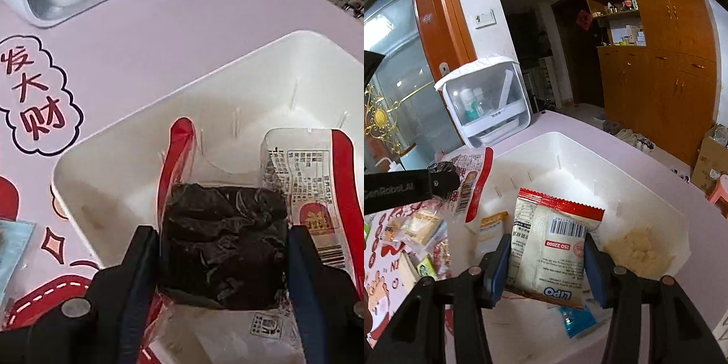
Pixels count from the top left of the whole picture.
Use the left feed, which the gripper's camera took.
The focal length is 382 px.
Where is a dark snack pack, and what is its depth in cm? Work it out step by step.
Location: (225, 244)
Opposite edges: (220, 308), (227, 186)
Apparent span = √((227 - 220)² + (308 - 186)²) = 122 px
Physical span ≈ 3.8 cm
Depth = focal length × physical span / apparent span = 382 × 3.8 / 122 = 11.9 cm
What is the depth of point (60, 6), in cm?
44.6
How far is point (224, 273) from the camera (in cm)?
10.9
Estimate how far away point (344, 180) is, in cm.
14.6
